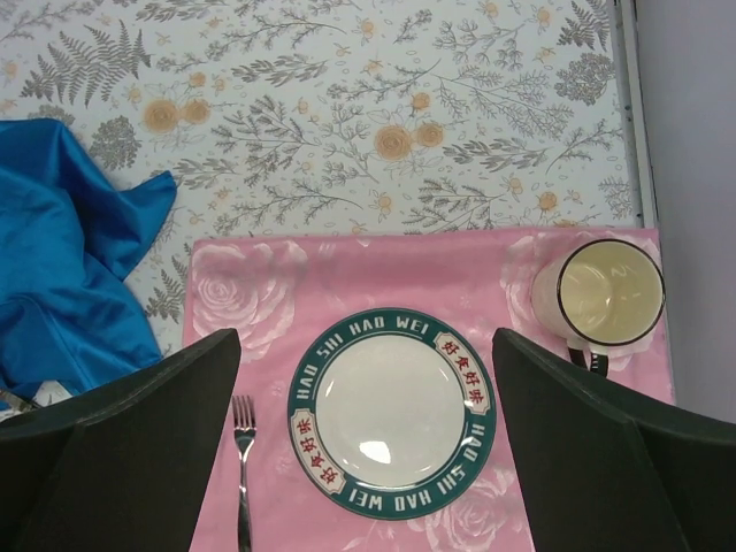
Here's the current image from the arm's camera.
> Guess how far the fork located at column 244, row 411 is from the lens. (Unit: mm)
459 mm
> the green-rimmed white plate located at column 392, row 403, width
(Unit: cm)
20.0 cm
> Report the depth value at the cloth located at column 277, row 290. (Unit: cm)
46.5 cm
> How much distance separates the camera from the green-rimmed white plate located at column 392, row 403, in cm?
45.1 cm
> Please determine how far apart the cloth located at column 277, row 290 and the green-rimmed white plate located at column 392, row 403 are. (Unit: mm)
163 mm
